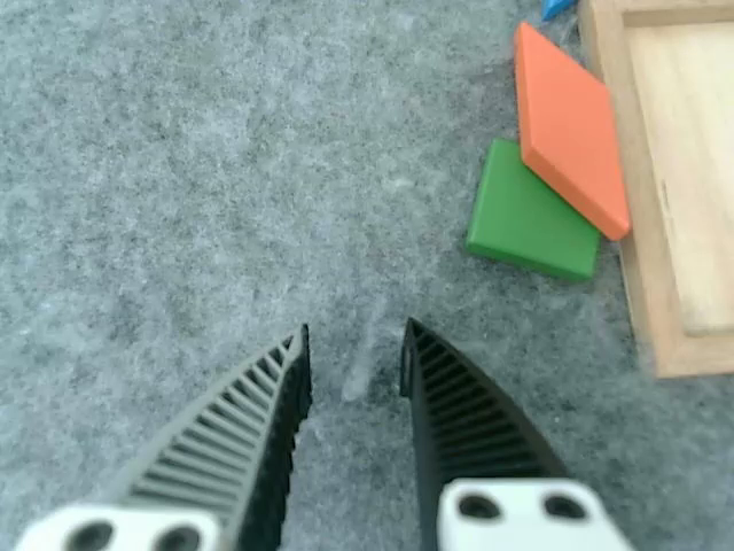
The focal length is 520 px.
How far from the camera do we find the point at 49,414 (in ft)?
0.477

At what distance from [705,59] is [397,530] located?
0.568 feet

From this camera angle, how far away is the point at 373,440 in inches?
5.67

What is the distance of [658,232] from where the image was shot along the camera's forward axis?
146mm

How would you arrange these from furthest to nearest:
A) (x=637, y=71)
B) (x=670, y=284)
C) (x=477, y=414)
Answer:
(x=637, y=71), (x=670, y=284), (x=477, y=414)

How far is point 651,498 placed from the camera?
0.462 ft

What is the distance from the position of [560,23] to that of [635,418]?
0.125 meters

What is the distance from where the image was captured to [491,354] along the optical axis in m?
0.149

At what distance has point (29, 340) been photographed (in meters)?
0.150

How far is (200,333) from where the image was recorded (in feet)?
0.492

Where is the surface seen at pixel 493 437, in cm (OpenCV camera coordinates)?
(2.3, 2.8, 9.1)

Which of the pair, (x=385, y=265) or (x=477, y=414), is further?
(x=385, y=265)

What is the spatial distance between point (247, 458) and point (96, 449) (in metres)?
0.079

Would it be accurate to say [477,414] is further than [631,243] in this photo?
No

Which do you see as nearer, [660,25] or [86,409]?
[86,409]

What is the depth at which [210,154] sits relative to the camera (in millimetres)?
162

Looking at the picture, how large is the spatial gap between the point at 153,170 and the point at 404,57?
87 mm

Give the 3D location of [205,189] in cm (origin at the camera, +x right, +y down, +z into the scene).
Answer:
(-4.9, -2.6, 15.9)

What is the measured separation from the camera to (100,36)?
0.169m

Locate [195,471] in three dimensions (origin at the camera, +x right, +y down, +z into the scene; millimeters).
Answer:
(-28, 32, 86)

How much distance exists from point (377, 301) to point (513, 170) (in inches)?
2.14

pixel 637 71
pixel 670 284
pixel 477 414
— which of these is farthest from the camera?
pixel 637 71

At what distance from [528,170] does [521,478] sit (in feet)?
0.308
